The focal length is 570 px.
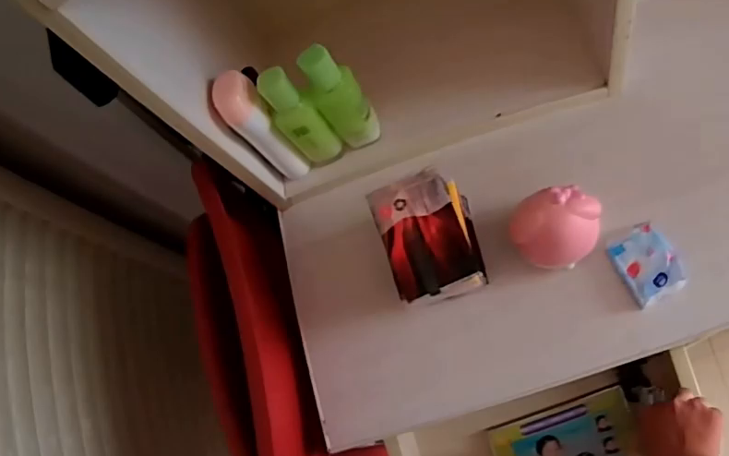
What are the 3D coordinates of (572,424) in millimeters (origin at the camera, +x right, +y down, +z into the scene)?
(241, 233, 611)

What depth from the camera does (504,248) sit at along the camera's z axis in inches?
22.32

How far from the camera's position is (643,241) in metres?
0.502

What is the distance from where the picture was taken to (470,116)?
0.594 m

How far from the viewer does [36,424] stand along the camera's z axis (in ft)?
2.001

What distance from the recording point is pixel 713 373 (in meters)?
1.119

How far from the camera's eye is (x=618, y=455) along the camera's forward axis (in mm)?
581

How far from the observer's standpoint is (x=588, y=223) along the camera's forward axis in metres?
0.485

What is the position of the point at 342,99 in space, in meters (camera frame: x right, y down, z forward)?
(-0.026, -0.125, 0.552)

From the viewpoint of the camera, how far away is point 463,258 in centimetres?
49.4

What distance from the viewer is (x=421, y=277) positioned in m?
0.489
